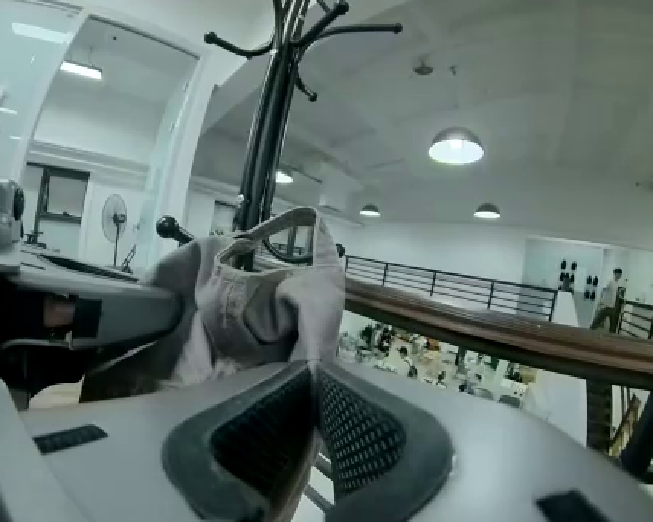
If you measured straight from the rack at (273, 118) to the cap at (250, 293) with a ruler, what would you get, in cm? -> 27.8 cm
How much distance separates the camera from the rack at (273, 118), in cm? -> 29.0 cm
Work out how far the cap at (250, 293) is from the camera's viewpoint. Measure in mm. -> 128 mm
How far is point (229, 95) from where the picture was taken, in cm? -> 141.8 cm
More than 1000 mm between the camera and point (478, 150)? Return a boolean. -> True
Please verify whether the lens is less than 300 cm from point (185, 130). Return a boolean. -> True
